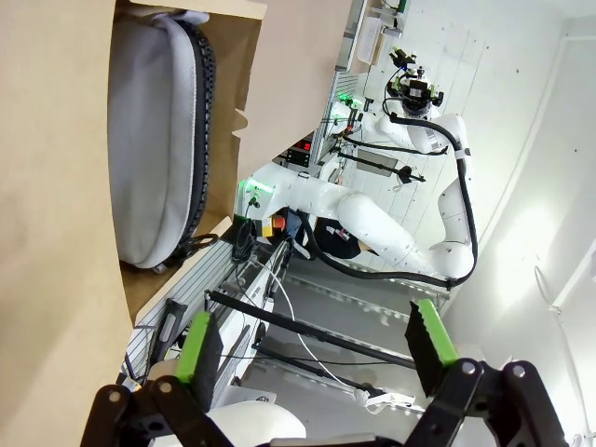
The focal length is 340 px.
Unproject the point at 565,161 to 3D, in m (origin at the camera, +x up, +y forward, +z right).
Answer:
(0.569, 2.189, 2.275)

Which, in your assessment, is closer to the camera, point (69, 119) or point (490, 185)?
point (69, 119)

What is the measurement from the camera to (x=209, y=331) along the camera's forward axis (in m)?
0.126

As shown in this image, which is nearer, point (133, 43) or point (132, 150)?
point (133, 43)

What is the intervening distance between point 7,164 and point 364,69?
224.8 centimetres

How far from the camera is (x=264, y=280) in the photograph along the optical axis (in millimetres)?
1264

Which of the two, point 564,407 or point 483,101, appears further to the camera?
point 483,101

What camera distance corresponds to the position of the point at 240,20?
273 millimetres

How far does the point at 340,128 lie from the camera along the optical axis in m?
2.076

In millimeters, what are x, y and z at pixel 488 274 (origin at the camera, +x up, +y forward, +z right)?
(-509, 3334, 2122)

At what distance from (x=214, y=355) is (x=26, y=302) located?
0.089 metres

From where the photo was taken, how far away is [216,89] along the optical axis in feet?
1.062

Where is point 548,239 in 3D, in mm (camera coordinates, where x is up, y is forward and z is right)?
(-92, 2244, 2056)

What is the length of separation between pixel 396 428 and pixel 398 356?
8.803 ft

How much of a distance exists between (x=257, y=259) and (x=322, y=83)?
70.4cm

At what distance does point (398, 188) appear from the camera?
3754mm

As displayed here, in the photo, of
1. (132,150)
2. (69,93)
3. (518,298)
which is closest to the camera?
(69,93)

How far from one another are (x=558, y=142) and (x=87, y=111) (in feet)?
11.226

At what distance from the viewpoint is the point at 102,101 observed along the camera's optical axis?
0.457 ft

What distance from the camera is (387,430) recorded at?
106.13 inches

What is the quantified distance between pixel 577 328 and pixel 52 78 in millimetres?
2463

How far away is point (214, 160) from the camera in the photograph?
361 millimetres

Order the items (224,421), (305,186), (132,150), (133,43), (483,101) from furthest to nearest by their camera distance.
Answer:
(483,101) → (305,186) → (224,421) → (132,150) → (133,43)
